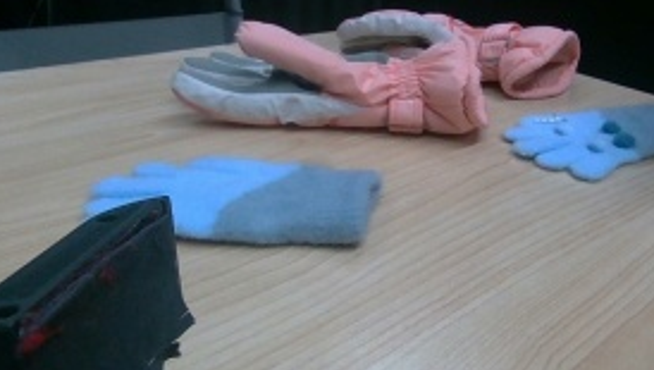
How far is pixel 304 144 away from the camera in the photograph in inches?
12.96

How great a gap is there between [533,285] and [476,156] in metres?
0.127

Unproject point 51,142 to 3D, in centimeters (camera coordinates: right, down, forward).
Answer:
(-16.4, -2.5, 32.8)

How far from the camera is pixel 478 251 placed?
22.7cm

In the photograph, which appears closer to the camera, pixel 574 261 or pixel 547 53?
pixel 574 261

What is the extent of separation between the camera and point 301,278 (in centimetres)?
21.1

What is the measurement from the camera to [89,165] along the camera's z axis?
0.299m

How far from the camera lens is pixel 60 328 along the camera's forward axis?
0.214 feet

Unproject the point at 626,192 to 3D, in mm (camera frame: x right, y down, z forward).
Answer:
(170, 4, 278)

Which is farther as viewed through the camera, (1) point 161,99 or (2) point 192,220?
(1) point 161,99

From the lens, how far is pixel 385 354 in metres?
0.174

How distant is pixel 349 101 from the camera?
333 millimetres

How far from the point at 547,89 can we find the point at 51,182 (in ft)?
1.198

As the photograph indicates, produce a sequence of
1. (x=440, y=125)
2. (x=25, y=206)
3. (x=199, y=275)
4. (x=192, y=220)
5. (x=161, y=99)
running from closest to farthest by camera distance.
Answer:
(x=199, y=275)
(x=192, y=220)
(x=25, y=206)
(x=440, y=125)
(x=161, y=99)

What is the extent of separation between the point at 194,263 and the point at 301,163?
10.6cm

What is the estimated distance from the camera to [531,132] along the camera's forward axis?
340 mm

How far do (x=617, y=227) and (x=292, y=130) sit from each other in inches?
8.08
